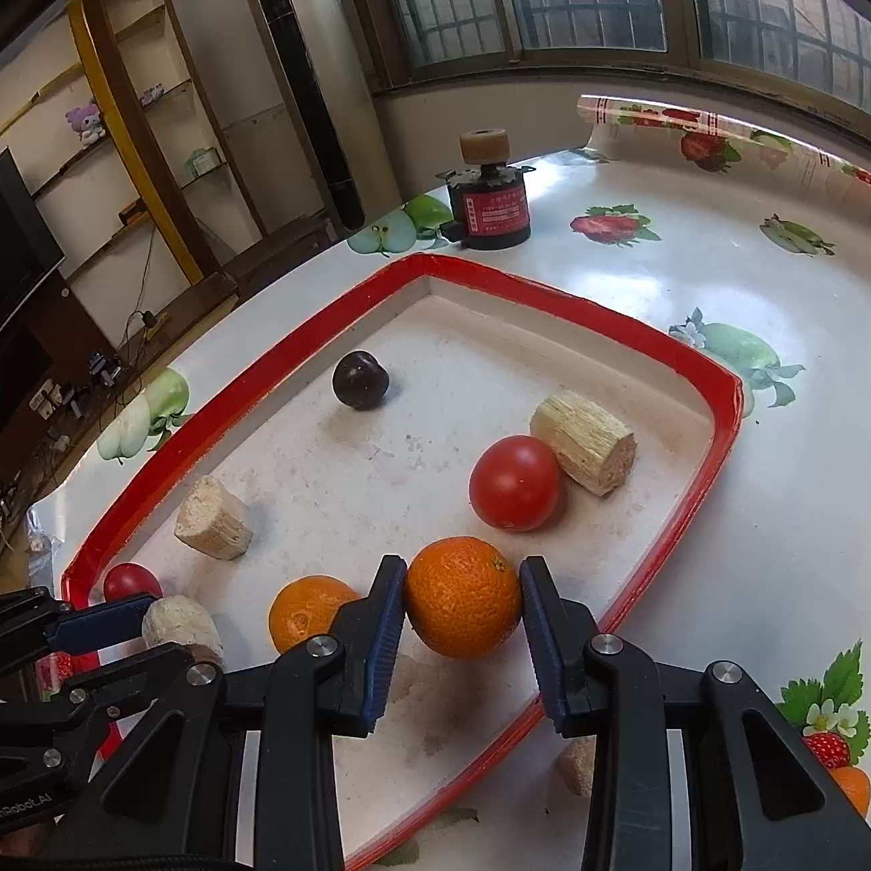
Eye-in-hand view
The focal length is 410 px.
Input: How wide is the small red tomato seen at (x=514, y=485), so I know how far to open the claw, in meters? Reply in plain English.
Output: It's about 0.031 meters across.
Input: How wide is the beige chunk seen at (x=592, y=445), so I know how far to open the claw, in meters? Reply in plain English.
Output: It's about 0.026 meters across.
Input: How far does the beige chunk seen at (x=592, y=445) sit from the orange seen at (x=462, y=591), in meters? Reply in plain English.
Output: About 0.066 meters apart.
